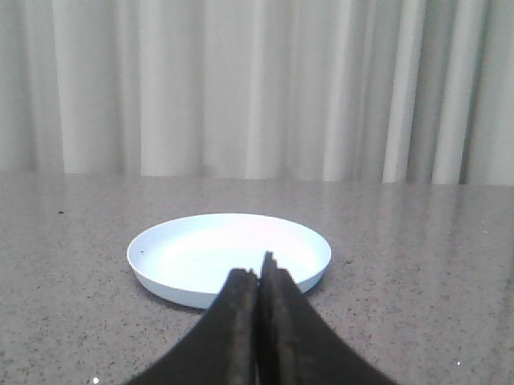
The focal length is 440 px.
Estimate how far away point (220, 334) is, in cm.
8.4
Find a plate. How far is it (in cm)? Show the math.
Position in the image: (230, 252)
Edge pixels: (133, 273), (325, 241)
Span in the image = sqrt((325 - 133)**2 + (273 - 241)**2) = 195 px
Physical span ~ 18.1 cm
Depth = focal length * physical span / span in the image = 440 * 18.1 / 195 = 40.8 cm
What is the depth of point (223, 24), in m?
0.703
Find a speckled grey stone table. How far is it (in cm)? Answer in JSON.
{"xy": [443, 300], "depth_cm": 36.4}
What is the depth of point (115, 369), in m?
0.271
